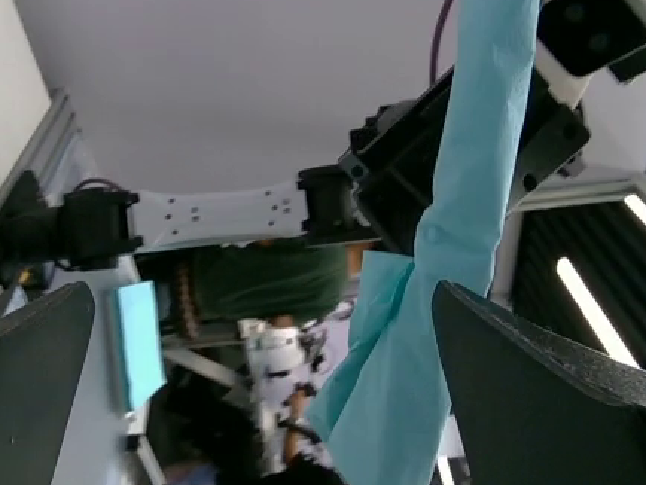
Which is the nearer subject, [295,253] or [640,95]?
[640,95]

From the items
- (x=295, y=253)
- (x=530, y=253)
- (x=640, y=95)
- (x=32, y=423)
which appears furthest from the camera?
(x=530, y=253)

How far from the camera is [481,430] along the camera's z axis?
120 mm

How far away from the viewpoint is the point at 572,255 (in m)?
3.838

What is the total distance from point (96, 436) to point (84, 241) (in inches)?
14.32

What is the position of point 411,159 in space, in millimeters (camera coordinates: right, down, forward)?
(41, -39, 282)

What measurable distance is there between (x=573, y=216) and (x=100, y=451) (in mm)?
3565

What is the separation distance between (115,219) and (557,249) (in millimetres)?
3895

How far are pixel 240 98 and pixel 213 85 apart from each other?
0.045 metres

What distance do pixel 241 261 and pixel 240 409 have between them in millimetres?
1521

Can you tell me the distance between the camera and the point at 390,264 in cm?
21.2

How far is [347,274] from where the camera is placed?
227.3 centimetres

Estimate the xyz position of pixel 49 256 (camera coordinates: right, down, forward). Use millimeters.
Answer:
(-300, 16, 616)

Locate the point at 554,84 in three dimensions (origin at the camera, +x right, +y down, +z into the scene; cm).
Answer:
(11.2, -7.7, 29.3)

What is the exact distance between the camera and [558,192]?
1.044 m

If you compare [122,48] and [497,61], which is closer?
[497,61]

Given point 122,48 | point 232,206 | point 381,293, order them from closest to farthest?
point 381,293 → point 232,206 → point 122,48

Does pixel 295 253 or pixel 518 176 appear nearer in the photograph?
pixel 518 176

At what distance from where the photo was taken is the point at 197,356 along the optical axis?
120.40 inches

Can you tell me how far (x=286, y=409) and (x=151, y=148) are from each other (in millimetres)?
2757

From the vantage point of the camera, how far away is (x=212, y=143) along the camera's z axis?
3.007 ft

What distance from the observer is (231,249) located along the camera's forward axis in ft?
7.387

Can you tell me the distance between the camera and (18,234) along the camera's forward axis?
60.0 cm
